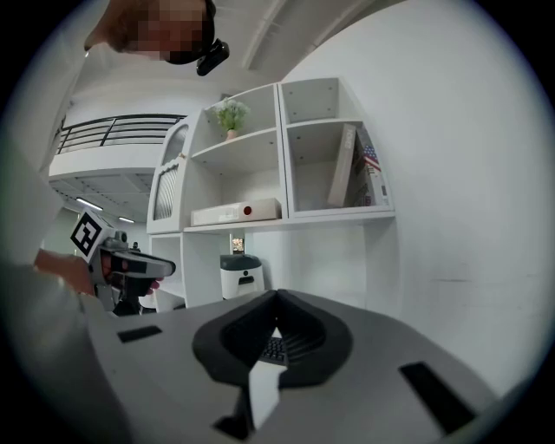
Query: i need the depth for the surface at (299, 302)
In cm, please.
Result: 8.1 centimetres
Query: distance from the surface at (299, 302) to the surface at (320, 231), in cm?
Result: 75.5 centimetres
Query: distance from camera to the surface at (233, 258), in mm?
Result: 1289 millimetres
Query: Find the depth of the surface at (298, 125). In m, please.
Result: 0.366 metres
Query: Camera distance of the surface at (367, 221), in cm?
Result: 35.4 centimetres
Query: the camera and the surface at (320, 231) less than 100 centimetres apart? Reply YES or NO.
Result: YES
